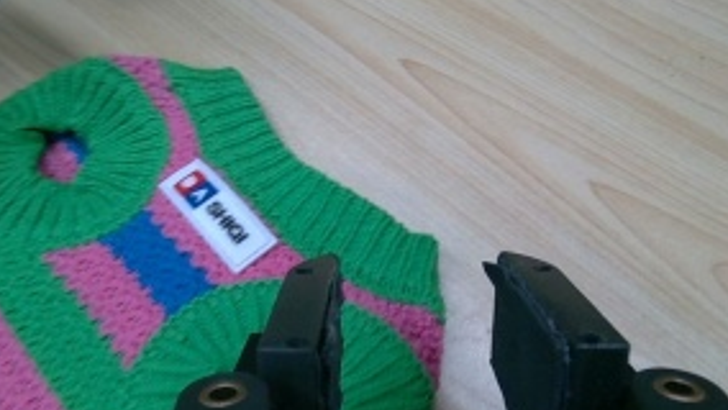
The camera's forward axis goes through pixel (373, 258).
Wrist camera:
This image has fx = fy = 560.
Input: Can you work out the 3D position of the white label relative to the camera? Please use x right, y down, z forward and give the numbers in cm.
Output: [-4.5, -1.5, 15.4]
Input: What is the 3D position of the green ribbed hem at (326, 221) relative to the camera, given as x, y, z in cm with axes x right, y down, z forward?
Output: [-1.3, -1.0, 15.1]
